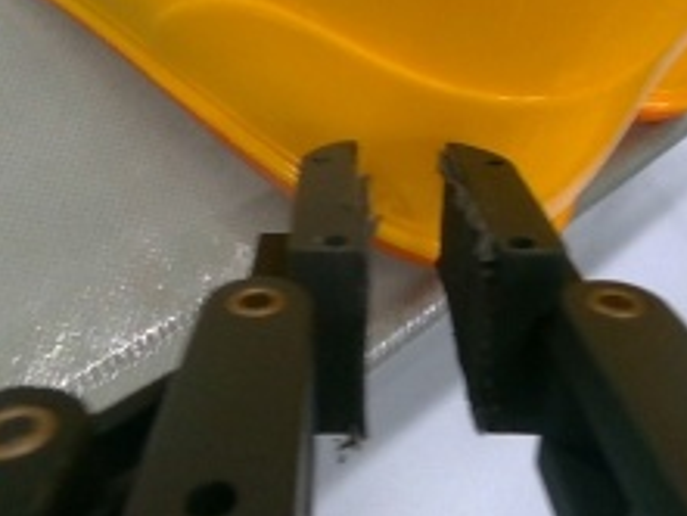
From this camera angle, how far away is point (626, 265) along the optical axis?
1.293 ft

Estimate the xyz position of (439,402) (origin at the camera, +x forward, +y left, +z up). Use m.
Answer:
(0.336, -0.047, -0.071)

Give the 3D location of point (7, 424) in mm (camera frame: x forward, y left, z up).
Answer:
(65, 31, -16)

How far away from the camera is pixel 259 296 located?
0.082 metres

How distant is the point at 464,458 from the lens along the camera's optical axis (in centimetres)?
33.1

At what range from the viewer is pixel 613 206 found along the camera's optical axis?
1.332 ft

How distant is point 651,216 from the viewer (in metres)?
0.412

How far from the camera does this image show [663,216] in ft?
1.360

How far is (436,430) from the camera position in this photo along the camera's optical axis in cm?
33.1

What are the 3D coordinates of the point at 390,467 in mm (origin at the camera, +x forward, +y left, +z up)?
(320, -22, -97)

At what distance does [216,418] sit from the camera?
63 mm

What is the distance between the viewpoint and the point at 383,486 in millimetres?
316
